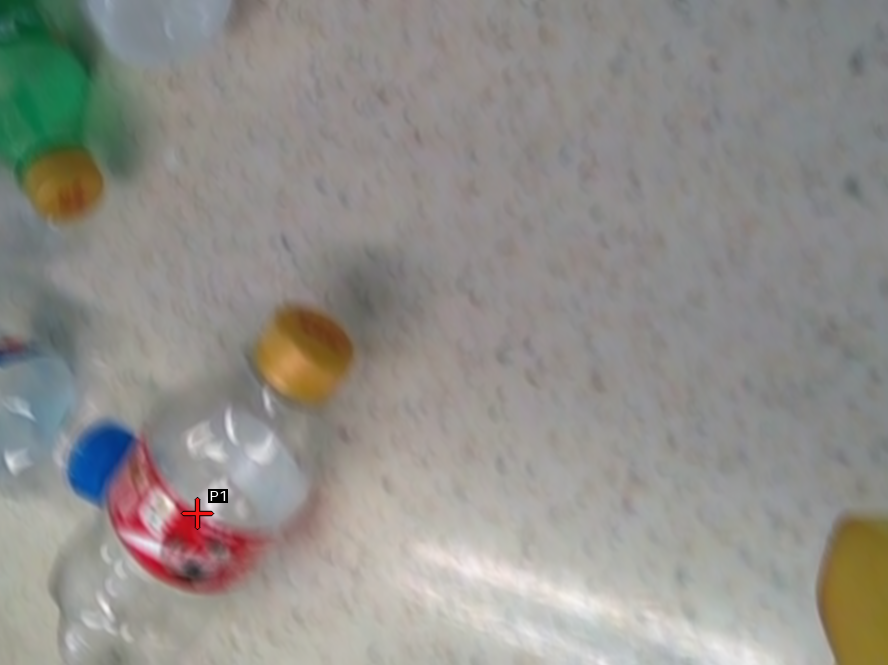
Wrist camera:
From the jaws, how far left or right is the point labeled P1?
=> 0.061 m to the left
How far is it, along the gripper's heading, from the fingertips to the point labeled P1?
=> 0.134 m
